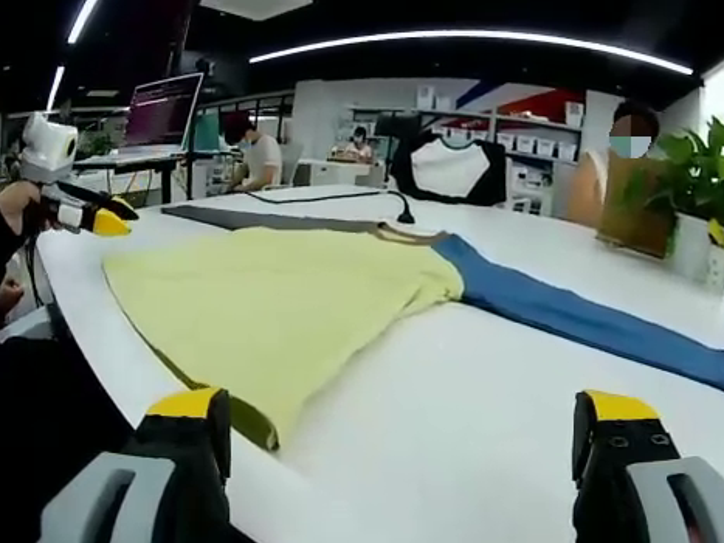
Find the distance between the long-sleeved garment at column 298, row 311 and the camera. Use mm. 268
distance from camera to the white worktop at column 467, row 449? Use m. 0.139
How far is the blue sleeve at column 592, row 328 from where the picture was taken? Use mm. 248
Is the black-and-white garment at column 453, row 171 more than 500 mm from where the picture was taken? Yep
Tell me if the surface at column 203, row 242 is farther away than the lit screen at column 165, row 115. Nope
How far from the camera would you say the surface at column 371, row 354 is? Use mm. 221
